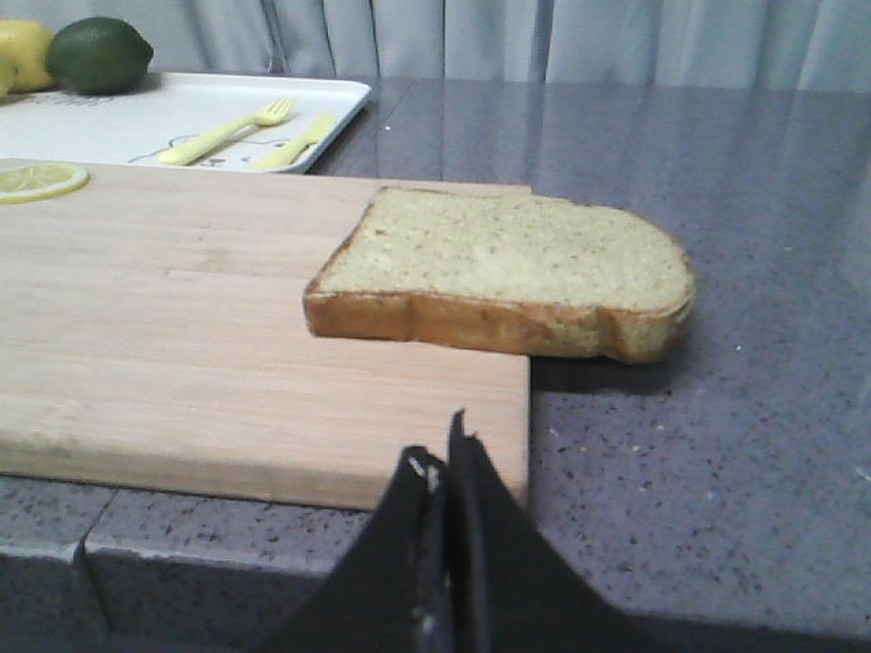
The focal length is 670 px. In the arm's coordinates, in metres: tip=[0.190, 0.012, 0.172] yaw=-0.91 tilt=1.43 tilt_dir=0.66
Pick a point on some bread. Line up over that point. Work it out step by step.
Bread: at (534, 275)
Where the gripper would land: below the picture
Error right in the picture ≈ 0.035 m
Error up in the picture ≈ 0.146 m
Picture right, in the arm's axes = (cos(yaw), sin(yaw)) = (cos(-0.91), sin(-0.91)) = (0.614, -0.790)
Picture up, in the arm's axes = (-sin(yaw), cos(yaw)) = (0.790, 0.614)
Move = error right × picture right + error up × picture up = 0.035 × (0.614, -0.790) + 0.146 × (0.790, 0.614) = (0.137, 0.062) m
New position = tip + move = (0.190, 0.012) + (0.137, 0.062) = (0.327, 0.074) m
Distance to move = √(0.137² + 0.062²) = 0.150 m
Already lined up (within 0.02 m)? 0.150 ≥ 0.02, so no
